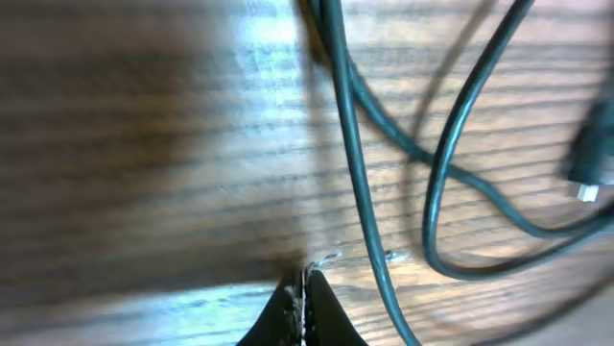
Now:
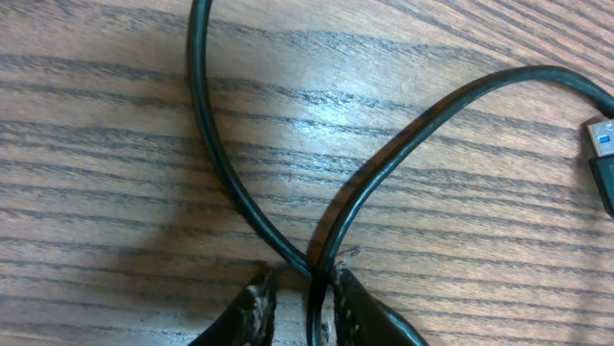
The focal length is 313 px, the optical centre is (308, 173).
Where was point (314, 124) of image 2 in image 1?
[358, 11]
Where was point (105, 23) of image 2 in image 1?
out of view
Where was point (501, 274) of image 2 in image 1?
[526, 139]
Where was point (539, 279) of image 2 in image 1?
[554, 137]
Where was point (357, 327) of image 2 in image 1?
on the gripper
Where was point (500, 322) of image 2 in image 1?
[523, 182]
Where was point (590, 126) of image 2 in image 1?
out of view
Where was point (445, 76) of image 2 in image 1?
out of view
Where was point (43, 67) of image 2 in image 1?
out of view
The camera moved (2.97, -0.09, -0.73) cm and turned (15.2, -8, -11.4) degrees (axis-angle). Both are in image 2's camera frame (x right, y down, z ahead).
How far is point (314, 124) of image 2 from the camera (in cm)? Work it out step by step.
Match in image 1: (358, 11)
Lens distortion: small
Without the rotation = (358, 11) rotated by (-15.2, 8, 11.4) degrees = (419, 117)
Parallax in x = 419 - 314 = 105 px
Pixels from centre = 419 - 308 = 111 px
Depth = (focal length · move right - pixels from centre · move ahead) / parallax = (313 · 2.97 - 111 · (-0.73)) / 105 = (929.61 - (-81.03)) / 105 = 1010.64 / 105 = 9.6 cm
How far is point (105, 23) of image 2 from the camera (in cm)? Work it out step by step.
Match in image 1: out of view, so can't triangulate
Estimated depth ≈ 8.1 cm
